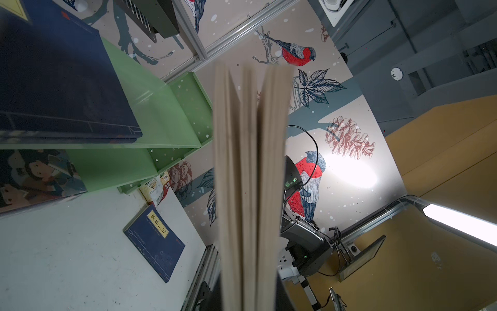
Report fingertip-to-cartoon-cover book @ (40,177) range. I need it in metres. 0.292
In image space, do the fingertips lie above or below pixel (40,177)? below
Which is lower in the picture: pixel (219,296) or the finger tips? pixel (219,296)
